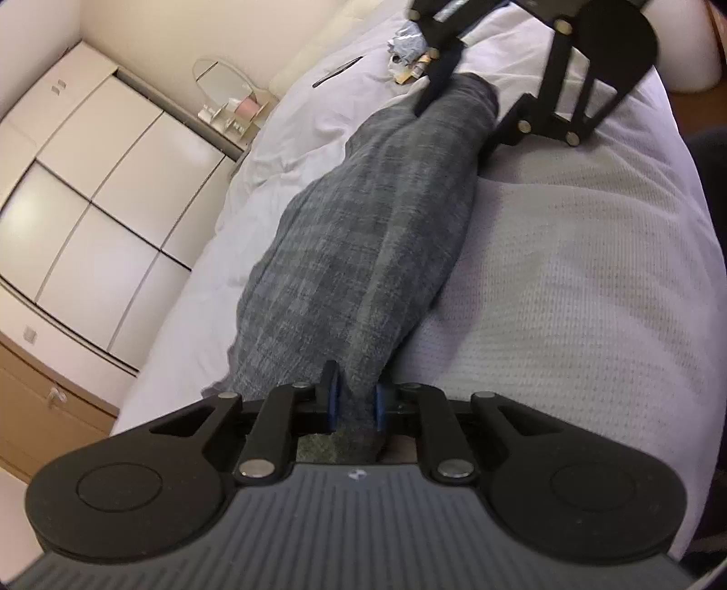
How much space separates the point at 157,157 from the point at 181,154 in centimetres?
21.2

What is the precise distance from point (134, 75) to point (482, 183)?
3.261m

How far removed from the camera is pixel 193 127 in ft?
8.039

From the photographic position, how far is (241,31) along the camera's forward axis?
155.9 cm

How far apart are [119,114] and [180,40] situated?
0.827 m

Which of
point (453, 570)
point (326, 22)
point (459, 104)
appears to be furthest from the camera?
point (326, 22)

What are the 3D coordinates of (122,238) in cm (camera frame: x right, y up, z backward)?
(-177.0, 37.9, -210.1)

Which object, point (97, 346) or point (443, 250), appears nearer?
point (443, 250)

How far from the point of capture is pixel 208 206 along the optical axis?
2.530m

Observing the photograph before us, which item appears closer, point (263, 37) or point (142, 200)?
point (263, 37)

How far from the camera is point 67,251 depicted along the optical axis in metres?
1.818

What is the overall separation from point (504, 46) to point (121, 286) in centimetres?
265.0

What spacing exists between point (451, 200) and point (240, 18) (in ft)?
7.163

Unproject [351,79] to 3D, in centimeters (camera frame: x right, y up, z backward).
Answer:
(-1.4, 47.1, -66.2)

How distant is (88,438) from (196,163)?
236.0 cm

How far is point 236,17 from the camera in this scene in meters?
1.461

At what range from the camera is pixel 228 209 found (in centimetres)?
134.6

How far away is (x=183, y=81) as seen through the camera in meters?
2.070

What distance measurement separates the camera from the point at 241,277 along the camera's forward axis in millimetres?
616

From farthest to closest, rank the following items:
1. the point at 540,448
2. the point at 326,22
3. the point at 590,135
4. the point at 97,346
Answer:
the point at 97,346 → the point at 326,22 → the point at 590,135 → the point at 540,448

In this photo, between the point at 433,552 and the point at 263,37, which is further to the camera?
the point at 263,37

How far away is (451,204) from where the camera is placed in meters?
0.154

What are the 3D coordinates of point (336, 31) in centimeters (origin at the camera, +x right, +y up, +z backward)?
(-10.3, 120.8, -126.2)
